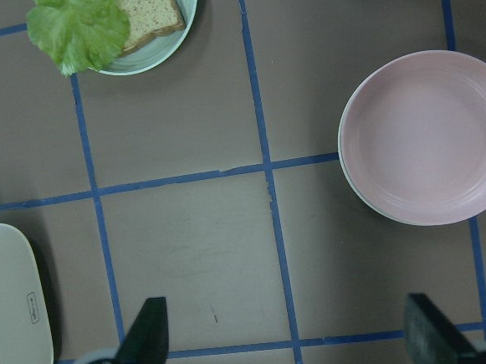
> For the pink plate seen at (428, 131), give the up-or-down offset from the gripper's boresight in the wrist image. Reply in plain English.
On the wrist cam picture, the pink plate is away from where the fingers aim, vertically, by 0.062 meters up.
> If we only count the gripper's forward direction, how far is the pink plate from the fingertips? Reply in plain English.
Along the gripper's pointing direction, the pink plate lies ahead of the fingertips by 0.325 meters.
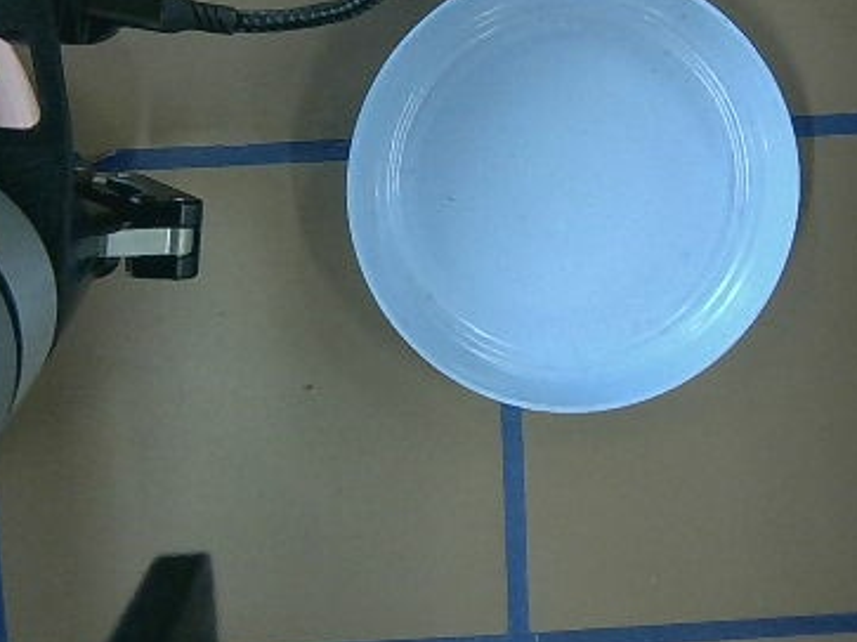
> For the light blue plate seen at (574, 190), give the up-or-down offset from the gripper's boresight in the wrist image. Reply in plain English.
On the wrist cam picture, the light blue plate is away from where the fingers aim, vertically, by 0.014 meters up.
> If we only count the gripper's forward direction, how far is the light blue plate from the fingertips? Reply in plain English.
Along the gripper's pointing direction, the light blue plate lies ahead of the fingertips by 0.344 meters.
